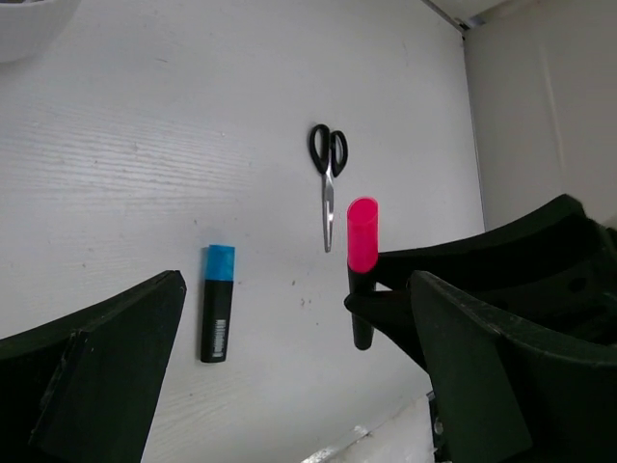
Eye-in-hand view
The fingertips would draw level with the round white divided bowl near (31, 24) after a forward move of 140 millimetres.
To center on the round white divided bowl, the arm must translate left.
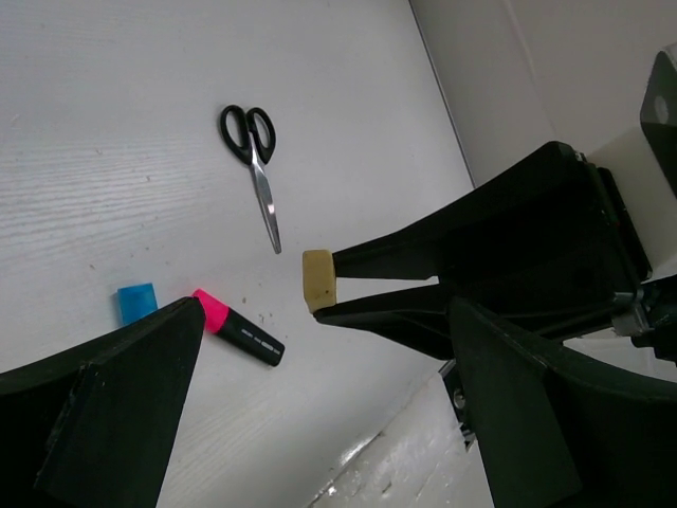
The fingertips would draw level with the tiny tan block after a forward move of 27 millimetres.
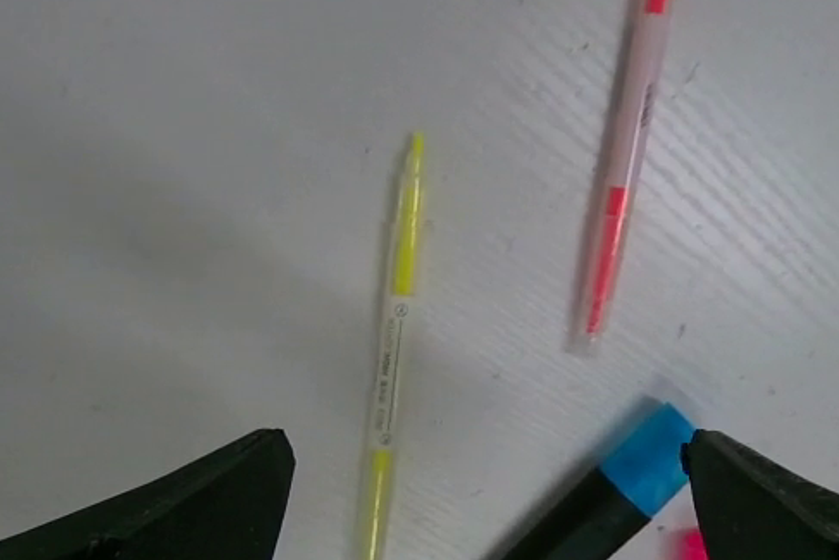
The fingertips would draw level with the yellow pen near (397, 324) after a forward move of 57 millimetres.
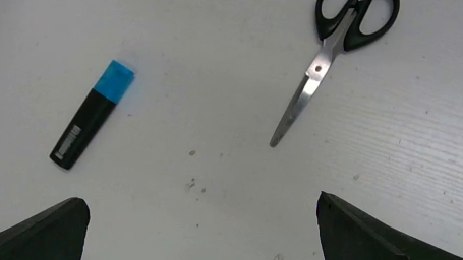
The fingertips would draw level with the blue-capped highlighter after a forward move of 186 millimetres.
